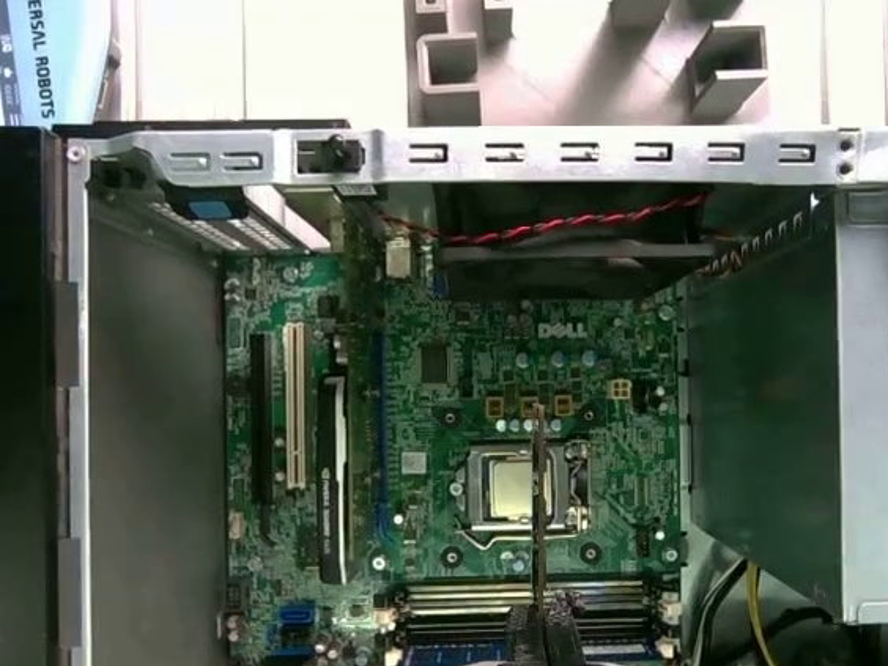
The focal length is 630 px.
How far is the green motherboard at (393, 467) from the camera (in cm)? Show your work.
Actual span: about 24.1 cm
Endpoints: (228, 468), (675, 466)
Apparent span = sqrt((675 - 228)^2 + (468 - 466)^2) = 447 px
Distance from the camera = focal length * actual span / apparent span = 630 * 24.1 / 447 = 34.0 cm
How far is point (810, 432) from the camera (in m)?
0.218
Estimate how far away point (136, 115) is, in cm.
34.4
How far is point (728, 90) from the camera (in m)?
0.321
